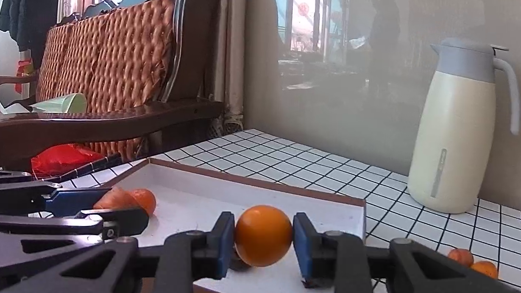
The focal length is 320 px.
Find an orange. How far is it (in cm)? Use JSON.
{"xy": [263, 233], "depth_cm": 12.9}
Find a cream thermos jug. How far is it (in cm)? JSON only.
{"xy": [454, 139], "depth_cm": 40.9}
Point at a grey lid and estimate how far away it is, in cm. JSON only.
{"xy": [452, 41], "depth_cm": 39.7}
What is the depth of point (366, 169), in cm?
60.2
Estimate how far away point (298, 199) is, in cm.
41.7
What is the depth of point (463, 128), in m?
0.400
